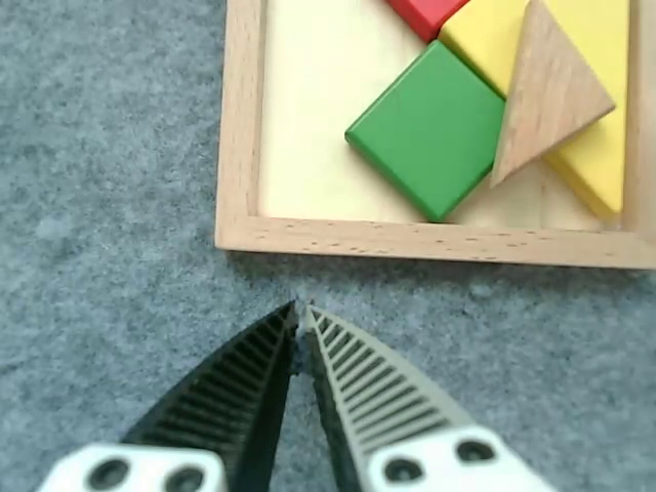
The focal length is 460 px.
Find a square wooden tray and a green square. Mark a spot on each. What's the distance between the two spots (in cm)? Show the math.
Square wooden tray: pixel (410, 242), depth ≈ 12.2 cm
Green square: pixel (429, 128), depth ≈ 11.9 cm
Offset in the image plane ≈ 3.0 cm
Depth offset = 12.2 - 11.9 = 0.3 cm
Distance = √(offset in the image plane² + depth offset²) = √(3.0² + 0.3²) = 3.0 cm
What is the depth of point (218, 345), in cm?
13.3
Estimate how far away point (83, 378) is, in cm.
13.5
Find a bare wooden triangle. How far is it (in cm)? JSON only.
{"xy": [549, 92], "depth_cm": 10.9}
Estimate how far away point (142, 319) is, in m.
0.134
